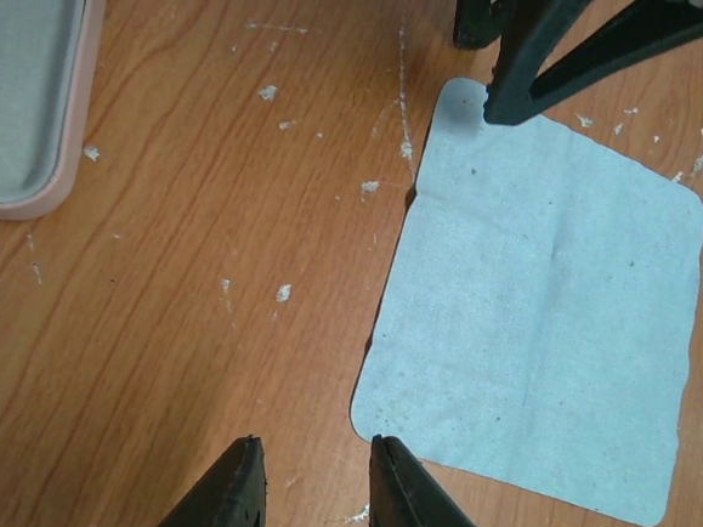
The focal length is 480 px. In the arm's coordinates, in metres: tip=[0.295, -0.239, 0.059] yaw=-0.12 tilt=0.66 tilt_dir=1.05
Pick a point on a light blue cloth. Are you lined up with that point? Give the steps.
Light blue cloth: pixel (526, 364)
Going straight down, the gripper lands at: (269, 435)
Offset right in the image ≈ 0.093 m
Offset up in the image ≈ 0.021 m
Image right, in the arm's axes = (cos(yaw), sin(yaw)) = (cos(-0.12), sin(-0.12)) = (0.993, -0.120)
Image up, in the arm's axes = (-sin(yaw), cos(yaw)) = (0.120, 0.993)
Move = offset right × image right + offset up × image up = 0.093 × (0.993, -0.120) + 0.021 × (0.120, 0.993) = (0.095, 0.010) m
Target = tip + move = (0.295, -0.239) + (0.095, 0.010) = (0.390, -0.229) m
Length of the move = √(0.095² + 0.010²) = 0.096 m
Lined up (within 0.02 m)? 0.096 ≥ 0.02, so no
